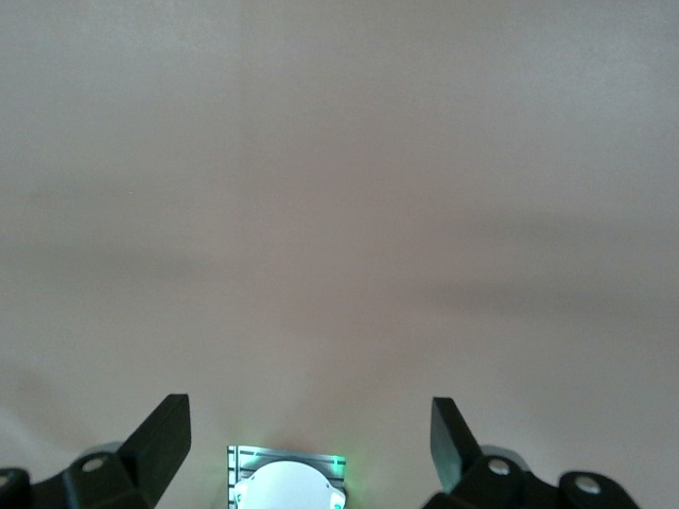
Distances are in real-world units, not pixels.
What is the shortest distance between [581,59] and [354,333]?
0.44 metres

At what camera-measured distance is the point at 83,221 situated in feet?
1.79

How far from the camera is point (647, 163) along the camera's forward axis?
492mm

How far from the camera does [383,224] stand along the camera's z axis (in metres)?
0.53

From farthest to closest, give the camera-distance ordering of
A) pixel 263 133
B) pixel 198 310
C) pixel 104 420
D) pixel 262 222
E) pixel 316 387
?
pixel 104 420 → pixel 316 387 → pixel 198 310 → pixel 262 222 → pixel 263 133

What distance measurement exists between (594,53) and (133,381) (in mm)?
762

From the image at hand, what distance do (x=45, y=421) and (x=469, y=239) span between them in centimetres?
73.3

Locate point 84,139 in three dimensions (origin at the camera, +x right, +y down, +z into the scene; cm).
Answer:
(-32.3, -14.6, 50.9)

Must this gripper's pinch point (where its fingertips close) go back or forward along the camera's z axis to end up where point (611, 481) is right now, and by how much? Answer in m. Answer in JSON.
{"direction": "back", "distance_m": 0.068}

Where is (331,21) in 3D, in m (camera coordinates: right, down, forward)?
(-0.012, -0.261, 0.453)

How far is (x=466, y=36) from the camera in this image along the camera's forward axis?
453 millimetres

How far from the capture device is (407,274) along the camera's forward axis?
21.84 inches

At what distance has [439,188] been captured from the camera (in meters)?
0.51

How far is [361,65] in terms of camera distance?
1.534 ft

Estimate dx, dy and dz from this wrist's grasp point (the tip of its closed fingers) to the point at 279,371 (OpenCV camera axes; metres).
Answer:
(-0.083, 0.114, 0.454)

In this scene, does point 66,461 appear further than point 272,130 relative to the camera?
Yes

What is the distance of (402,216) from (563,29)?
0.891ft

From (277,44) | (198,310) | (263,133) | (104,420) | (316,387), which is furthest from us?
(104,420)

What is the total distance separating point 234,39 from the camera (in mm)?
463

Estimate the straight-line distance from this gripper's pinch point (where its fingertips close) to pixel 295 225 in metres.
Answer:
0.39

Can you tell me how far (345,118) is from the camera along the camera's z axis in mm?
488

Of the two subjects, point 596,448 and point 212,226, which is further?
point 596,448

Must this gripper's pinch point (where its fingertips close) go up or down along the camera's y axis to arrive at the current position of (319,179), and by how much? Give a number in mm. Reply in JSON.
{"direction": "up", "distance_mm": 156}

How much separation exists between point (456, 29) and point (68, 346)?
68.8cm

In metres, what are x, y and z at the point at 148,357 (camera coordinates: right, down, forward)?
(-0.295, 0.155, 0.620)

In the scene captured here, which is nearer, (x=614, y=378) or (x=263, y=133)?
(x=263, y=133)

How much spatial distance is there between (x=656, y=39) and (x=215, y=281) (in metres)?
0.60
